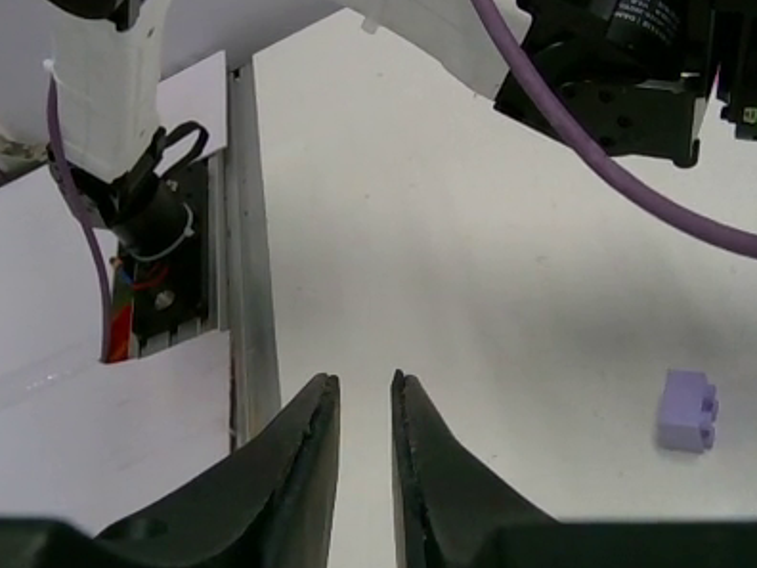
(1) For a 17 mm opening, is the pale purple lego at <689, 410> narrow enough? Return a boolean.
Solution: false
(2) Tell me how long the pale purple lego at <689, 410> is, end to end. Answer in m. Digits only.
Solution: 0.04
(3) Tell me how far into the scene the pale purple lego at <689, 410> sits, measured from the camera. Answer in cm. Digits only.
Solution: 38
